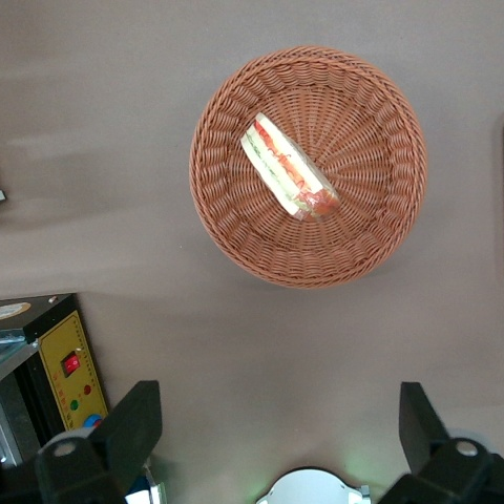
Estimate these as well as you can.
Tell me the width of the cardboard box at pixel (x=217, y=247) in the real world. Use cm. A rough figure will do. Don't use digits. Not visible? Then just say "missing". missing
Find the round reddish-brown basket and give the pixel. Not visible? Then just say "missing". (x=379, y=216)
